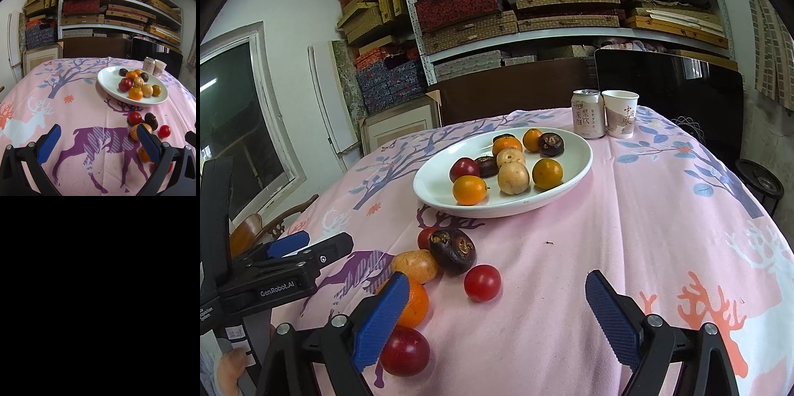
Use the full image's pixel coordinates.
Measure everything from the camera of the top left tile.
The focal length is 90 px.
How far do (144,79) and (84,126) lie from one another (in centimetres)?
29.8

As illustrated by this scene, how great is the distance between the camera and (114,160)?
134 mm

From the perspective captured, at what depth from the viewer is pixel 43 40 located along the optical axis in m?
0.977

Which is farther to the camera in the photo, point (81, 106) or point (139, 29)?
point (139, 29)

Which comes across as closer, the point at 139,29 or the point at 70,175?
the point at 70,175

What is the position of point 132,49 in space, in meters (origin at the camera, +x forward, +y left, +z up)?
(0.986, -0.423, 0.602)

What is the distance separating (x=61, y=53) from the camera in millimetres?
1001

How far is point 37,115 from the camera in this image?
0.653 feet

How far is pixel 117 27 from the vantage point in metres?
0.908

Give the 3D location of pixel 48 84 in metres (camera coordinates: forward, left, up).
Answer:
(0.315, 0.189, 0.052)

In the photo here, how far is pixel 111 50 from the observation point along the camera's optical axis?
1063 millimetres

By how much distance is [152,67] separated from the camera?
402 millimetres

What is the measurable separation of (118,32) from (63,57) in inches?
32.88

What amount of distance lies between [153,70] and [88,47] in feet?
2.933

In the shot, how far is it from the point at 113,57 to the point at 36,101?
1.107 metres

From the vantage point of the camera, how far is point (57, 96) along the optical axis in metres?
0.264

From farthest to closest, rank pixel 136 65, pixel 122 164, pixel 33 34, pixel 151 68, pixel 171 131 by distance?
1. pixel 33 34
2. pixel 136 65
3. pixel 151 68
4. pixel 171 131
5. pixel 122 164
